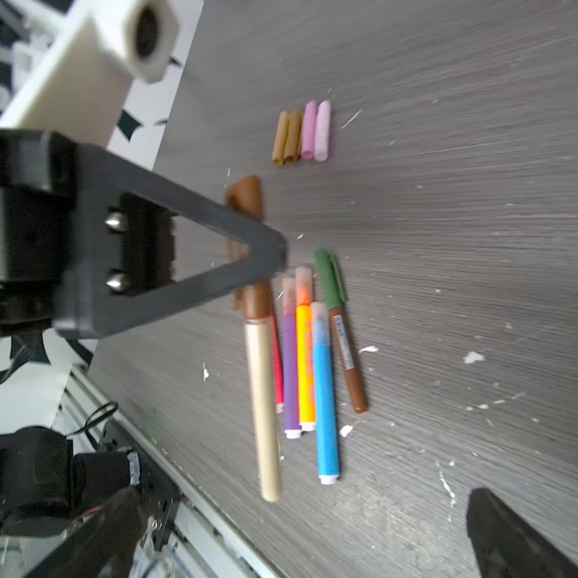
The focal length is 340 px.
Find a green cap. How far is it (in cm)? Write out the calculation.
Location: (329, 273)
Edge pixels: (323, 249), (337, 307)
Size in pixels = √((337 - 323)² + (307 - 249)²) = 60 px
Real size ≈ 5.4 cm
Depth = focal length × real size / size in pixels = 340 × 5.4 / 60 = 30.6 cm
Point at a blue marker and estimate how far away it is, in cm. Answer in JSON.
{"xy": [319, 309], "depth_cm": 29.2}
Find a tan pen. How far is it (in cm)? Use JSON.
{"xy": [244, 197], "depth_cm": 14.3}
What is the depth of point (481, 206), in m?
0.238
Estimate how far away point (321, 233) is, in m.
0.326
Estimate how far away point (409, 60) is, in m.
0.309
